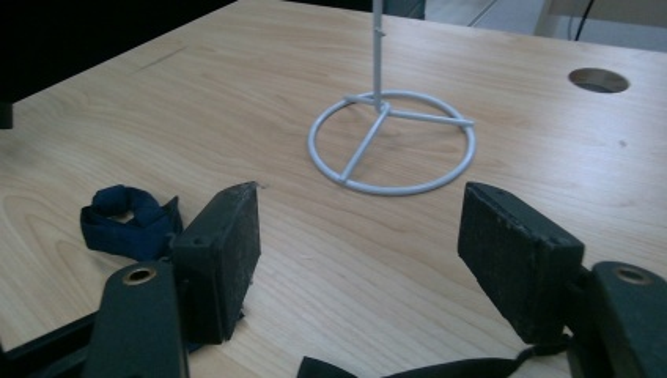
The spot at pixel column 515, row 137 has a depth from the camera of 27.7 centimeters.
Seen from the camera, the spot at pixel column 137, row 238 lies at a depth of 20.1 centimeters.
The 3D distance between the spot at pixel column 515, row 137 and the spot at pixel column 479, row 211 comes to 22.1 centimeters.
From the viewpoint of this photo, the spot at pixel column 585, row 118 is 28.7 centimeters away.
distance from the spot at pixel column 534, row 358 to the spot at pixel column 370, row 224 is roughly 11.3 centimeters
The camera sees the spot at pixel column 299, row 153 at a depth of 28.5 centimeters.
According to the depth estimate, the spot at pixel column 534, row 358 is 16.3 centimeters from the camera.
